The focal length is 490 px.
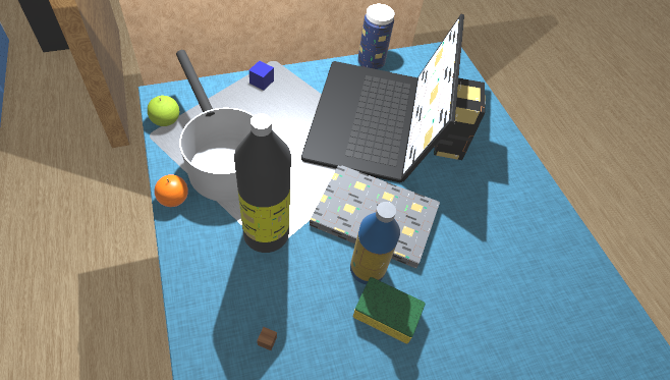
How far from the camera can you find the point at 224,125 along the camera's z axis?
3.383 ft

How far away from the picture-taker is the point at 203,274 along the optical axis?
2.897 feet

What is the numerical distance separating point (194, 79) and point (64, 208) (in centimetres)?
121.4

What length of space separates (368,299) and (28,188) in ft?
5.579

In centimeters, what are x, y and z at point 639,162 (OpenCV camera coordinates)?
(139.5, -12.7, 231.3)

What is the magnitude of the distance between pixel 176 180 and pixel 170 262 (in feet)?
0.506

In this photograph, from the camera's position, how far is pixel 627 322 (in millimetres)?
908

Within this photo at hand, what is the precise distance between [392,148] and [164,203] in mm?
490

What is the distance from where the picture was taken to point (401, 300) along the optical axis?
84.9 cm

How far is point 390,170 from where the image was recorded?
104.5 centimetres

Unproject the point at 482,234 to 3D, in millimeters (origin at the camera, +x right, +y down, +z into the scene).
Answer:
(290, 88, 987)

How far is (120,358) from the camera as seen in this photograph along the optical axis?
1.599 m

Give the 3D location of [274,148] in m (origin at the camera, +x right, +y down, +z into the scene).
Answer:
(-0.089, -0.061, 0.719)

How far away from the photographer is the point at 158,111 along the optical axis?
1.027 metres

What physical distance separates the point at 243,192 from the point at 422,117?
45.7 centimetres

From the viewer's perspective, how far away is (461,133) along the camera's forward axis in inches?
40.53

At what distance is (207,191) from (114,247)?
42.03 inches

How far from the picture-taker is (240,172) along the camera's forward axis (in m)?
0.738
